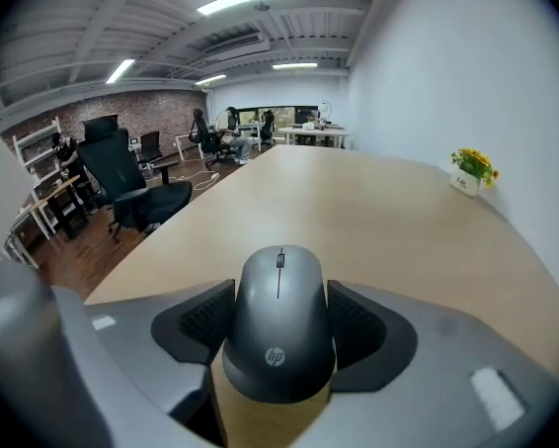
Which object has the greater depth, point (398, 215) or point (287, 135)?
I'd go with point (287, 135).
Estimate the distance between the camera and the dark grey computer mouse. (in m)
The depth is 0.080 metres.
